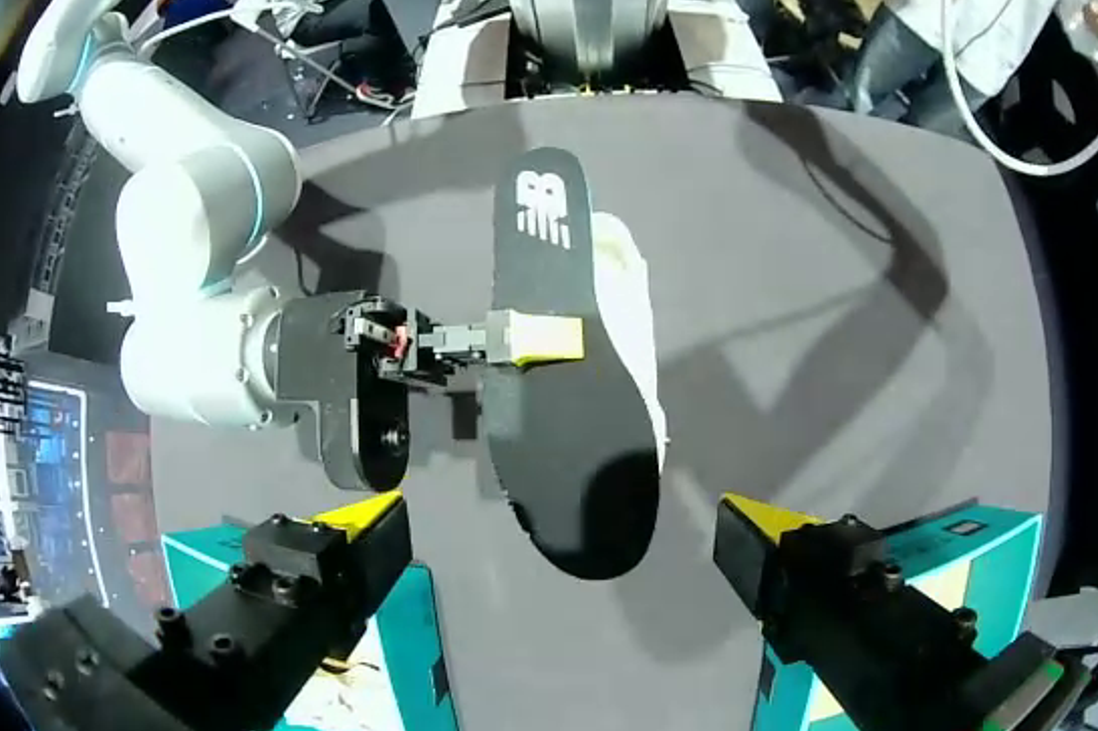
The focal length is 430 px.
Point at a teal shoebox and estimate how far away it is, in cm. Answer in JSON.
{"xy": [391, 683], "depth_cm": 27.7}
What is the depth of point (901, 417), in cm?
42.8
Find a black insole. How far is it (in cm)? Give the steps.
Position in the image: (567, 425)
Edges: (485, 387), (615, 352)
Apparent size = √((615 - 485)² + (387 - 352)²) = 135 px
Actual size ≈ 7.3 cm
Distance from the camera = focal length · actual size / apparent size = 430 · 7.3 / 135 = 23.3 cm
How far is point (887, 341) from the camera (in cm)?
44.6
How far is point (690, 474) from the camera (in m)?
0.436
